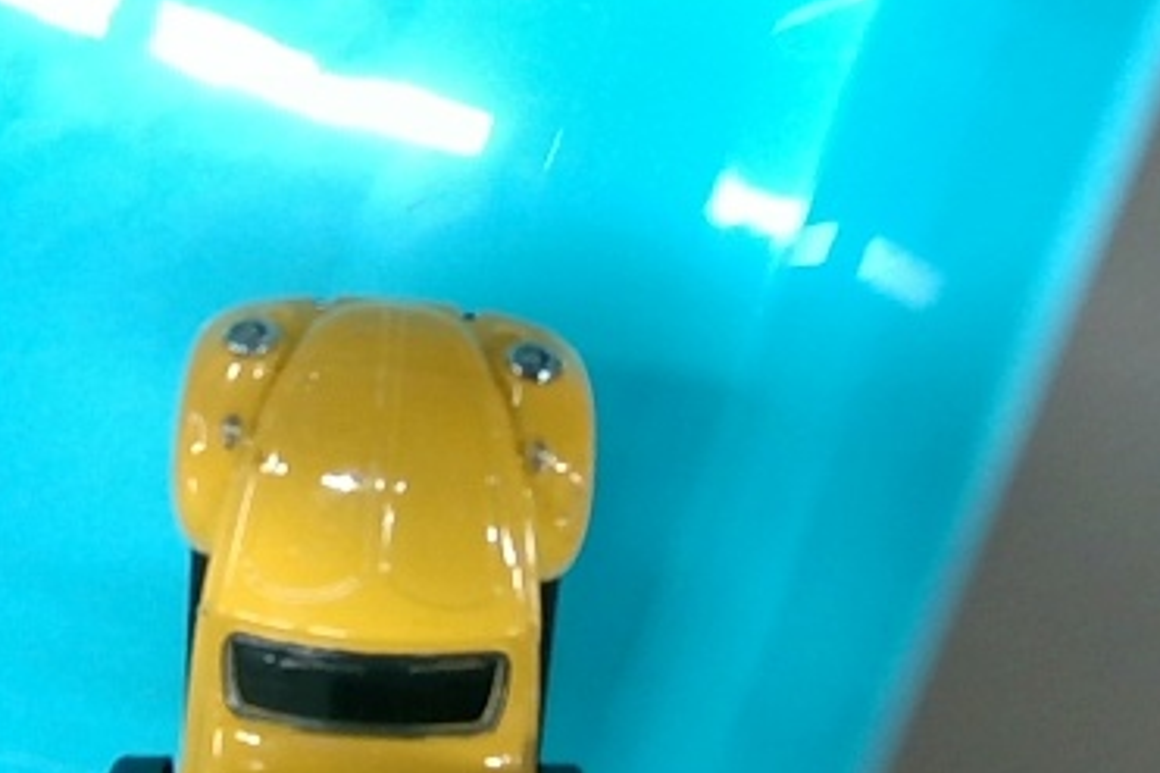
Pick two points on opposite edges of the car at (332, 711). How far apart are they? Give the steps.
Actual size ≈ 3.9 cm
Edges: (185, 708), (541, 716)
Size in the image = sqrt((541 - 185)^2 + (716 - 708)^2) = 356 px
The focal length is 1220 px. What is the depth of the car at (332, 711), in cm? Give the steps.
Depth = focal length * actual size / size in the image = 1220 * 3.9 / 356 = 13.4 cm
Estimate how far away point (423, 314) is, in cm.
14.7
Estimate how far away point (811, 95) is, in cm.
26.4
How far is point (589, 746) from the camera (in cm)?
29.5
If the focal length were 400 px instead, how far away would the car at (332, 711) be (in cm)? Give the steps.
Depth = focal length * actual size / size in the image = 400 * 3.9 / 356 = 4.4 cm
